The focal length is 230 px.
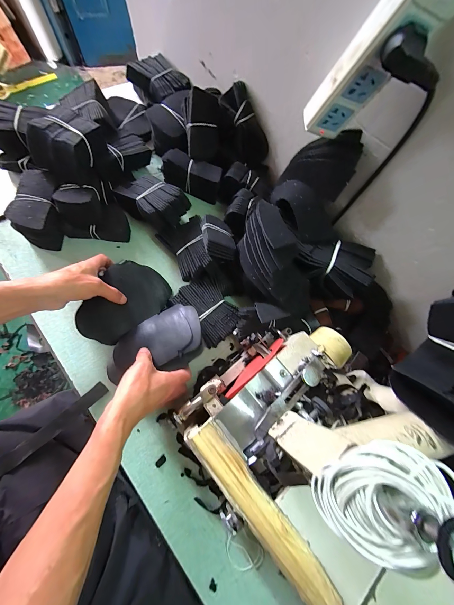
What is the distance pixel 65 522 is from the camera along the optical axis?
0.22 metres

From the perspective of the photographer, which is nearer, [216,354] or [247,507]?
[247,507]

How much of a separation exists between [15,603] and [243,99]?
0.68 meters

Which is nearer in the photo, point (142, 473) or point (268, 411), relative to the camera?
point (268, 411)

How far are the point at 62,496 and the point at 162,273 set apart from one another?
35.7 cm

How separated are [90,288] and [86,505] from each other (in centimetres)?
26.1

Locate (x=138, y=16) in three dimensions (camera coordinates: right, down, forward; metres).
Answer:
(-0.244, -0.791, 0.640)

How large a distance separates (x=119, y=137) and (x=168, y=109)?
122 millimetres

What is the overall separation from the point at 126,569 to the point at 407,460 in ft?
1.45

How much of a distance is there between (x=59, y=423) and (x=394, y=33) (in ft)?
1.98

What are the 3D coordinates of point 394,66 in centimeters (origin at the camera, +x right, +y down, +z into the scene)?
(15.8, -22.3, 21.8)

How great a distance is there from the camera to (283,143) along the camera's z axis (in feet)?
1.41

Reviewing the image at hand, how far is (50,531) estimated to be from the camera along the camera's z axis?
0.724ft

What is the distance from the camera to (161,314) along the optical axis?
421mm

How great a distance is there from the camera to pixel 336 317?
1.533 feet

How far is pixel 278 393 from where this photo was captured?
306 millimetres

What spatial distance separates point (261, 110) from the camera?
1.390ft

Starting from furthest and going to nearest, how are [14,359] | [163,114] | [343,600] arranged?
[14,359] > [163,114] > [343,600]

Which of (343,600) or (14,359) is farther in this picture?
(14,359)

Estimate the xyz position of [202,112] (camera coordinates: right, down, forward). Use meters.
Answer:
(-0.047, -0.367, 0.447)

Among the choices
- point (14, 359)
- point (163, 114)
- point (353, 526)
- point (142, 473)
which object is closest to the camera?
point (353, 526)

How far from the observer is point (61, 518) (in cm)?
22.6

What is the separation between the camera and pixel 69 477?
25.1 centimetres
